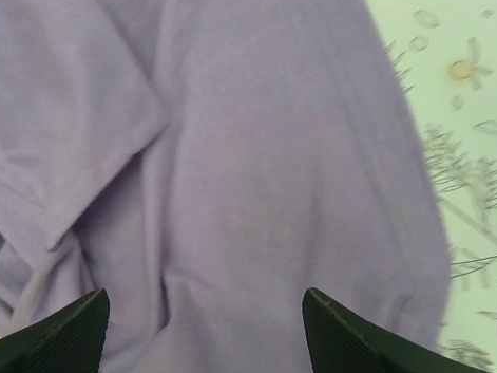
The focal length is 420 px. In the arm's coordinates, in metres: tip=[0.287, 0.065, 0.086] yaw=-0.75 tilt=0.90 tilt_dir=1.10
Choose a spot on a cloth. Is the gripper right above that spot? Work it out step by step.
Cloth: pixel (199, 152)
Going straight down, the gripper lands at: (253, 277)
Error right in the picture: about -0.031 m
Error up in the picture: about 0.068 m
Picture right, in the arm's axes = (cos(yaw), sin(yaw)) = (cos(-0.75), sin(-0.75)) = (0.732, -0.682)
Picture up, in the arm's axes = (-sin(yaw), cos(yaw)) = (0.682, 0.732)
Move = error right * picture right + error up * picture up = -0.031 * (0.732, -0.682) + 0.068 * (0.682, 0.732) = (0.024, 0.071) m
Goal = tip + move = (0.287, 0.065) + (0.024, 0.071) = (0.311, 0.136) m
Distance to move = sqrt(0.024^2 + 0.071^2) = 0.075 m
Lined up (within 0.02 m)? 0.075 >= 0.02, so no
